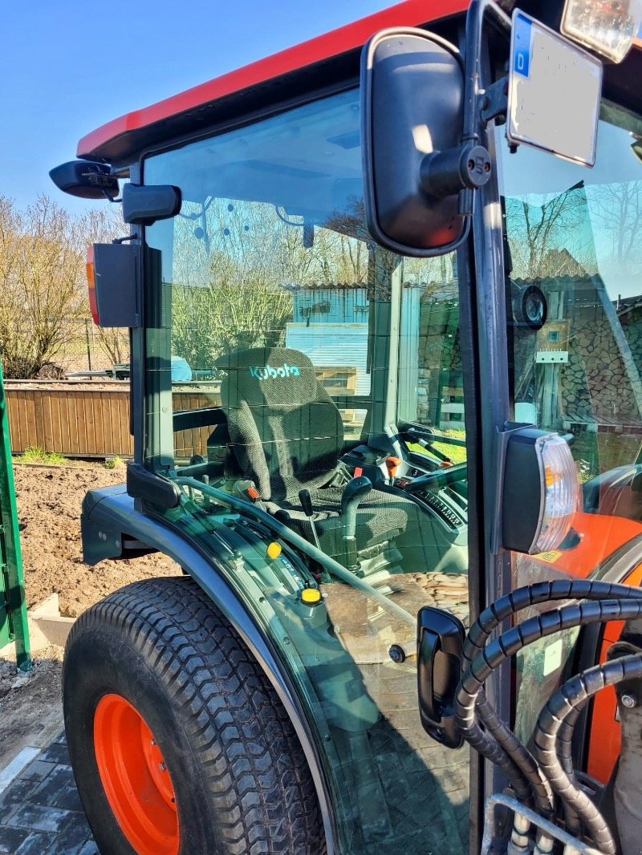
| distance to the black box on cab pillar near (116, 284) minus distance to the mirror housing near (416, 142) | 0.70 meters |
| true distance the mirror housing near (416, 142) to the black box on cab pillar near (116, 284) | 0.89 meters |
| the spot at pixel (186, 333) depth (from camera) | 1.79 meters |
